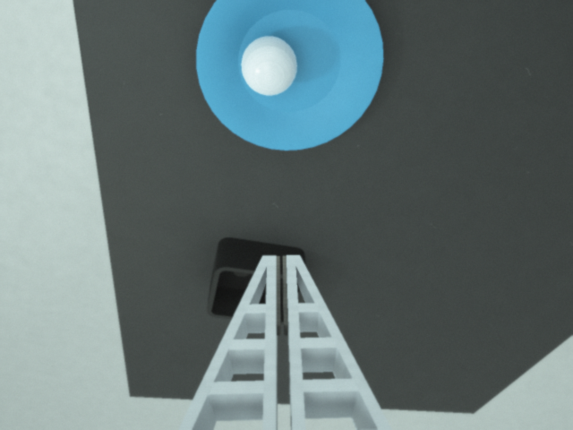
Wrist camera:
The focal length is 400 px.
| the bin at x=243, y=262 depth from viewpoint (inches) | 23 |
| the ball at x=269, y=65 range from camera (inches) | 15 |
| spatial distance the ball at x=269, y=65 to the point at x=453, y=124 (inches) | 10 |
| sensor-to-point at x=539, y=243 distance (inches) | 26 |
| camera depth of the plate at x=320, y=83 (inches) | 18 |
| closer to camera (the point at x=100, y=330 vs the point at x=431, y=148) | point at x=431, y=148 |
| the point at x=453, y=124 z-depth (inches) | 20 |
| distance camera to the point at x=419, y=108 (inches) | 19 |
